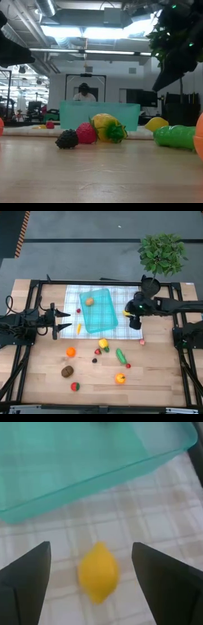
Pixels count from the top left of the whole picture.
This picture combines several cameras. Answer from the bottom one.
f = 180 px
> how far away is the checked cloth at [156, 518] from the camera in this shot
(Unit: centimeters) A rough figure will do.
27 cm
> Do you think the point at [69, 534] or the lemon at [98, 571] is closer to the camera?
The lemon at [98, 571]
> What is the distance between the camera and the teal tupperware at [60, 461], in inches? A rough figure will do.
9 in
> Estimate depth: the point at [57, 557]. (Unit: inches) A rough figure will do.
8 in
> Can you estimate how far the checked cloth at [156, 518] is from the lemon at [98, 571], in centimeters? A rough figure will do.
13 cm
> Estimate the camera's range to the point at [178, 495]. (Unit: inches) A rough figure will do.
11 in
